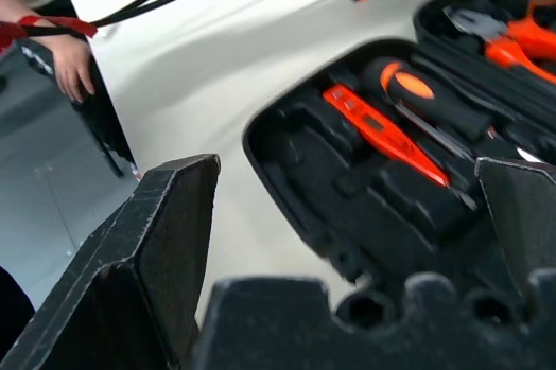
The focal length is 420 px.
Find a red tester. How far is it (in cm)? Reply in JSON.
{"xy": [385, 133], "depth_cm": 24.1}
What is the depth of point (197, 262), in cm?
8.1
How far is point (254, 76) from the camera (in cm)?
33.8
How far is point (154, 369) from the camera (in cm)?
6.6
